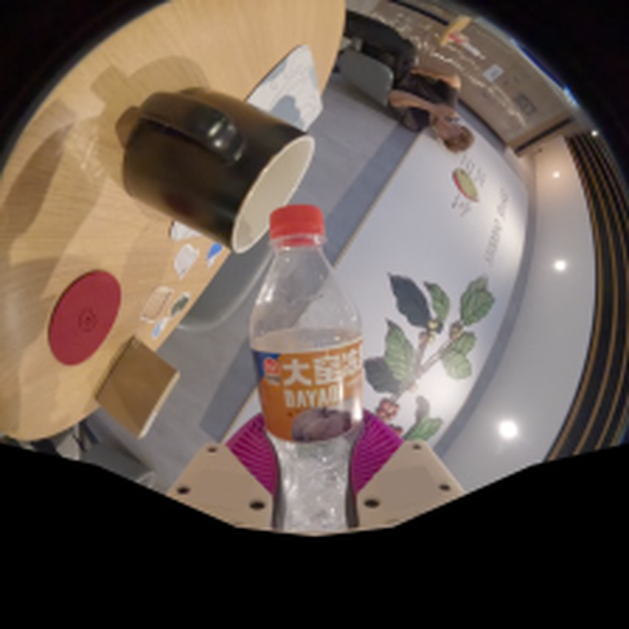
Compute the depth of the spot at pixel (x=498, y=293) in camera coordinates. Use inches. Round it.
It's 52 inches away.
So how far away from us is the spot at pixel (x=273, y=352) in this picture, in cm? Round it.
The camera is 10 centimeters from the spot at pixel (x=273, y=352).
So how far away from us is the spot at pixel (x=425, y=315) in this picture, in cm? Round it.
Estimated at 124 centimeters.
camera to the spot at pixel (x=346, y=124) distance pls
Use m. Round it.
It's roughly 1.18 meters from the lens.
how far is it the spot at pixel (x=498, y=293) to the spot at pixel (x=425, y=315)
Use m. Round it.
I get 0.67 meters.
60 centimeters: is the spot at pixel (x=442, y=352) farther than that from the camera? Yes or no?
Yes
